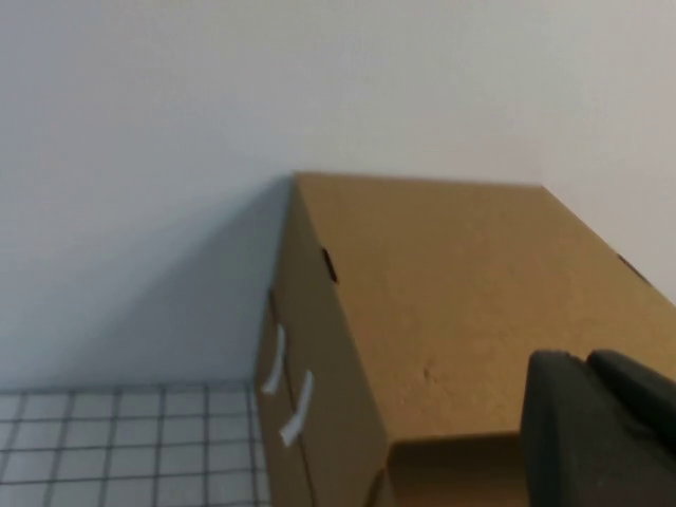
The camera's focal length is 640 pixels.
Is the surface at (x=618, y=418) more in the foreground than the pale wall seen at (x=158, y=158)?

Yes.

How far is the surface at (x=24, y=180) from where the picture was taken?

57.6 centimeters.

From where the camera is, is the surface at (x=481, y=300) the more distant one compared to the surface at (x=119, y=206)?

No.

Would the surface at (x=273, y=324) be more than 31 centimeters from the camera in this shot?

Yes.

So how far away from us is the surface at (x=144, y=53) in this picture?

53.3 centimeters.

